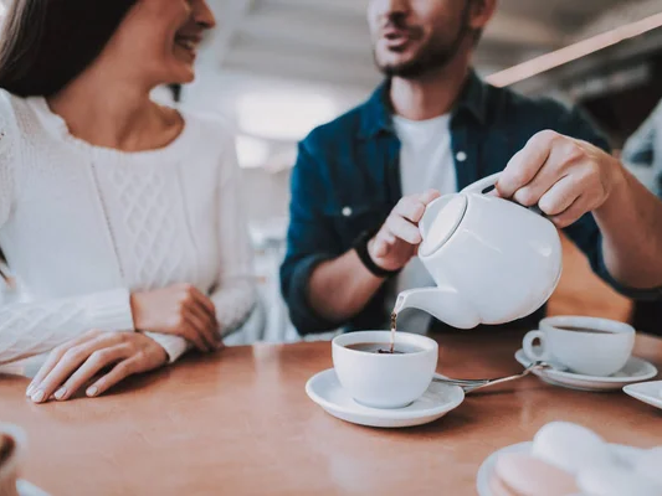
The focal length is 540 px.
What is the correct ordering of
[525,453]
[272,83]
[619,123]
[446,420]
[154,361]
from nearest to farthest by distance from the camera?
[525,453], [446,420], [154,361], [619,123], [272,83]

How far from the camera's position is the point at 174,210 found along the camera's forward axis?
3.93 feet

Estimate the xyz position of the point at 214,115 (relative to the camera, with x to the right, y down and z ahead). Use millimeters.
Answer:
(-311, -353, 1435)

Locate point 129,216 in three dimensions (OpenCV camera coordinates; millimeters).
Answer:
(-422, -66, 1131)

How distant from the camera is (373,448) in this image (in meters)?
0.55

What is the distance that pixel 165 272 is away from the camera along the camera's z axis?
3.82ft

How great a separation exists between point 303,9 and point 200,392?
5.71 m

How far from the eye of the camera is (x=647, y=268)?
1.07m

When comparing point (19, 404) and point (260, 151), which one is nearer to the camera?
point (19, 404)

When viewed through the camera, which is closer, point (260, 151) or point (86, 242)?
point (86, 242)

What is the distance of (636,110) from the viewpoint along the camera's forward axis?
5860mm

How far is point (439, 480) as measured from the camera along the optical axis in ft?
1.61

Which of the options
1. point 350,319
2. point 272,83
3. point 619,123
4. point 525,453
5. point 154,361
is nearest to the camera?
point 525,453

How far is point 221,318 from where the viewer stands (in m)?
1.06

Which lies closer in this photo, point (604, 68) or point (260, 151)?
point (604, 68)

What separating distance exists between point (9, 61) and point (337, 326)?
33.7 inches

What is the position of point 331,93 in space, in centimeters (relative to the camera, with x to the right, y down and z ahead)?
(0, -246, 852)

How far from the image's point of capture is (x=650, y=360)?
0.91m

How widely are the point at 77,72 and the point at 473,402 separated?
97 cm

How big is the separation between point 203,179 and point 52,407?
27.3 inches

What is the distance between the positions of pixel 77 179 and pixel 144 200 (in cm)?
14

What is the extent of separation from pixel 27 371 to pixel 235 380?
0.32 meters

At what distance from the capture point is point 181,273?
3.89 feet
